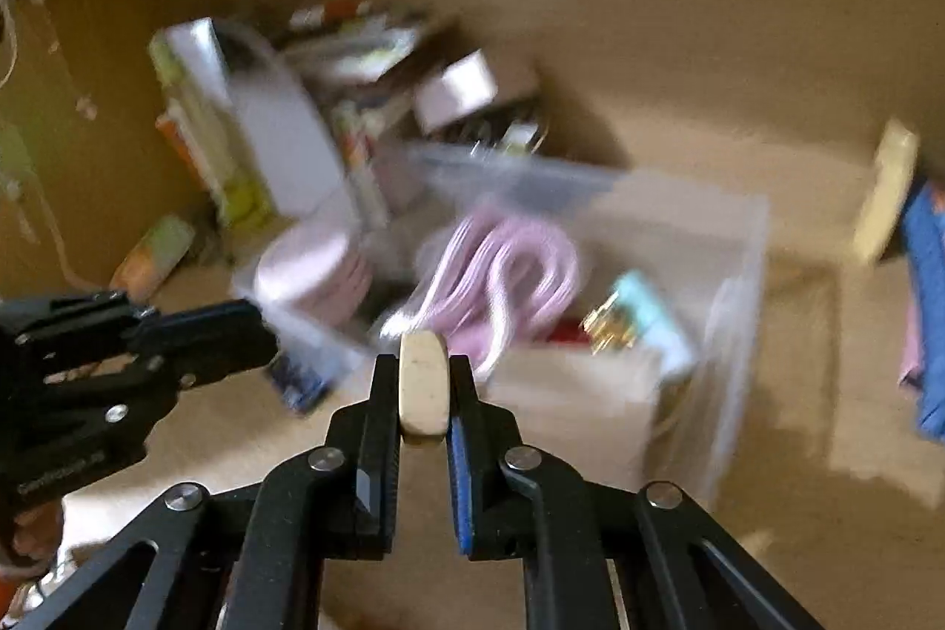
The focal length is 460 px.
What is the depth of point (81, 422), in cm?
10.1
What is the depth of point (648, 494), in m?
0.06
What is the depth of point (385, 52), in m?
0.31
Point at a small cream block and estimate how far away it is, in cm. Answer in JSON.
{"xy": [421, 352], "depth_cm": 10.9}
